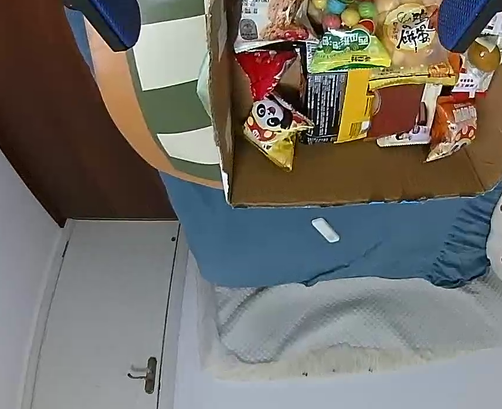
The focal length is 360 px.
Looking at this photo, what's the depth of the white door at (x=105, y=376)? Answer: 1.6 metres, roughly.
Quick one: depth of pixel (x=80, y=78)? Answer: The camera is 1.3 metres from pixel (x=80, y=78).
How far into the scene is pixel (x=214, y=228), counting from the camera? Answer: I'd say 1.3 metres.
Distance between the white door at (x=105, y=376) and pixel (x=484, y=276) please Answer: Estimated: 2.0 metres.
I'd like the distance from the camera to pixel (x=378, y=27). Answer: Roughly 0.3 metres.
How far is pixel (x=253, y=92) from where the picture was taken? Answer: Maybe 0.4 metres.
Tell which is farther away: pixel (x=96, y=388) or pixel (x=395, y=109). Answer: Pixel (x=96, y=388) is deeper.
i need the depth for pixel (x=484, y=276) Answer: About 1.6 metres.
